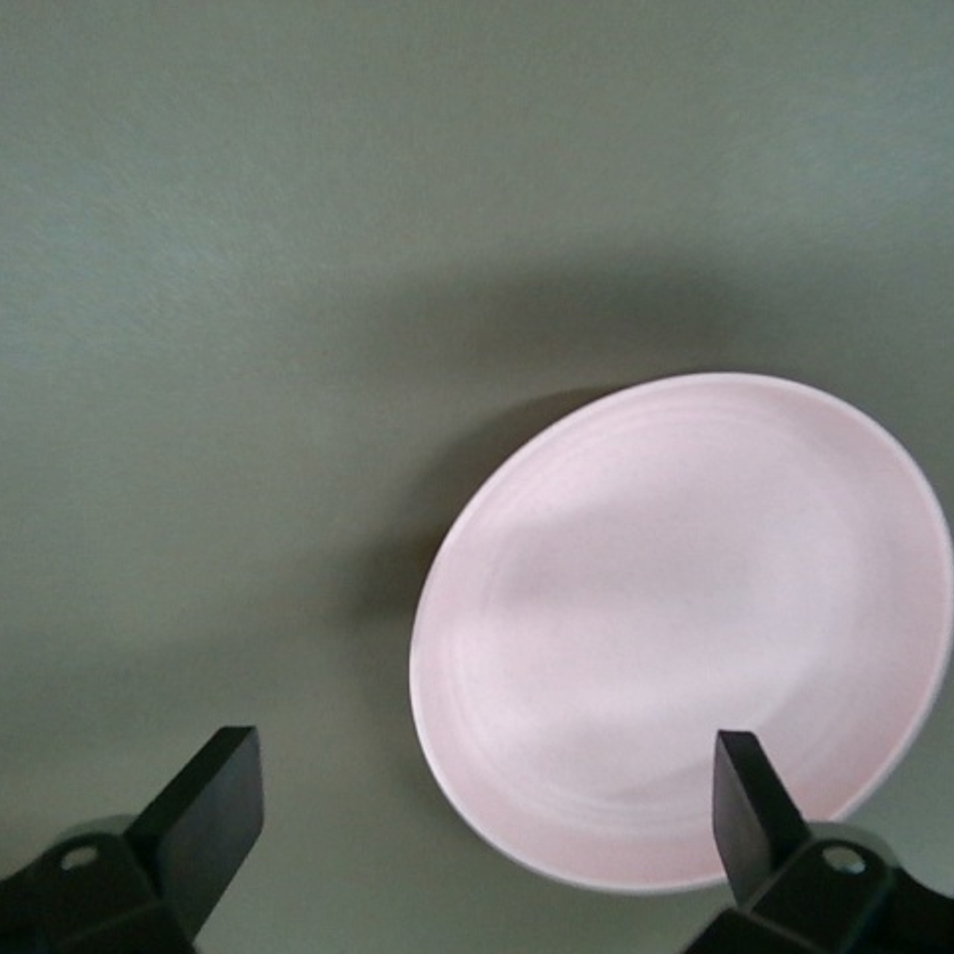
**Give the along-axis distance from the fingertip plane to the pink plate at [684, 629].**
136 mm

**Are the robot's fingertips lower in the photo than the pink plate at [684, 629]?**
yes

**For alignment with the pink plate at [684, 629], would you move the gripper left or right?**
right

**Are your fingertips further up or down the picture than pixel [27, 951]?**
up

